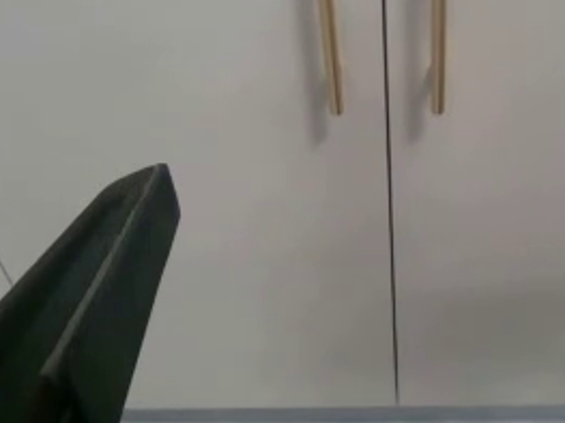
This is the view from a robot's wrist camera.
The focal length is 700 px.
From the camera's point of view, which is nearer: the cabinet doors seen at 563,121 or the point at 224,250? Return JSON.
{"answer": "cabinet doors seen at 563,121"}

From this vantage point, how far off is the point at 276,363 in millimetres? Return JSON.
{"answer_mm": 833}

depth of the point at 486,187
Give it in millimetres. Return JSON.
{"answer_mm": 627}

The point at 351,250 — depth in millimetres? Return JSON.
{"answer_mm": 697}

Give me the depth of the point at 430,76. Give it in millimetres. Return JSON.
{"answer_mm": 539}

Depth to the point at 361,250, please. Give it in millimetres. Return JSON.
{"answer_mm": 696}

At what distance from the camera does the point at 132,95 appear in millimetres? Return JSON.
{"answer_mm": 607}

